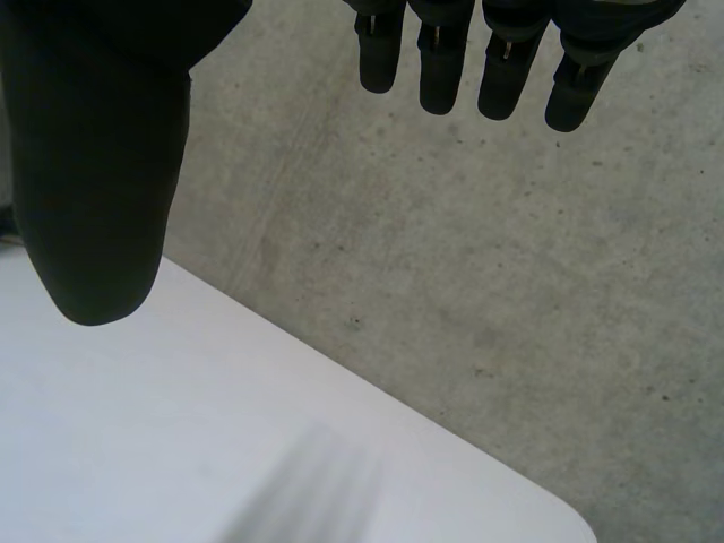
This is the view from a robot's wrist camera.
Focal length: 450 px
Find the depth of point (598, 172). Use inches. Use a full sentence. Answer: From the lens, point (598, 172) is about 23.7 inches away.
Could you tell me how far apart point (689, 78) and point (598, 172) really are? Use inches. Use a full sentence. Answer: The straight-line distance between point (689, 78) and point (598, 172) is 6.0 inches.
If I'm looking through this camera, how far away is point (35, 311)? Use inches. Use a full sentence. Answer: Point (35, 311) sits 18.6 inches from the camera.
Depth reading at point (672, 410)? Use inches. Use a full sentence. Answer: Measured from the camera, point (672, 410) is 24.1 inches away.
